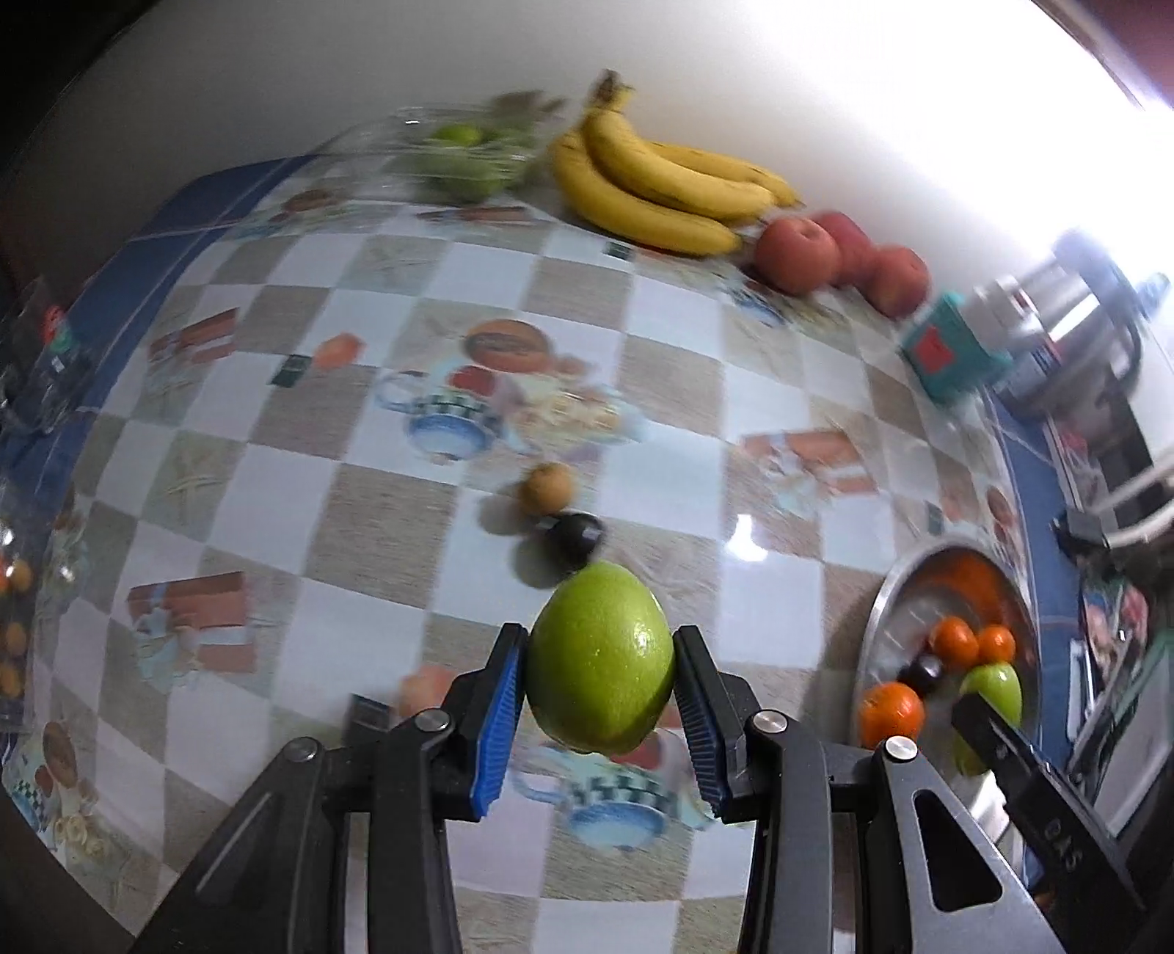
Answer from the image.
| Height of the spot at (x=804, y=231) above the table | 53 millimetres |
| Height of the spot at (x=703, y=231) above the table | 26 millimetres |
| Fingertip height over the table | 67 millimetres |
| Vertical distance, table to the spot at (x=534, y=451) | 0 millimetres |
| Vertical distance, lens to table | 199 millimetres |
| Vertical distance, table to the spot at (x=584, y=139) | 61 millimetres |
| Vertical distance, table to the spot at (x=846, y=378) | 0 millimetres |
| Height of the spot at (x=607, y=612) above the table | 97 millimetres |
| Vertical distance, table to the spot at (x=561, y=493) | 19 millimetres |
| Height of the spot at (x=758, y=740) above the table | 127 millimetres |
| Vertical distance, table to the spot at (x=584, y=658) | 98 millimetres |
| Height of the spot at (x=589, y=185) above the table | 34 millimetres |
